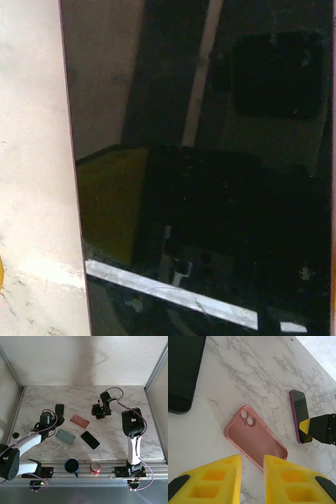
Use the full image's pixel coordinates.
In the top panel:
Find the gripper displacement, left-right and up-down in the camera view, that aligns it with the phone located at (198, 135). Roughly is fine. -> Right: 1 centimetre, up: 3 centimetres.
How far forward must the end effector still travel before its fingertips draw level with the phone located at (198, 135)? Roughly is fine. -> 1 centimetre.
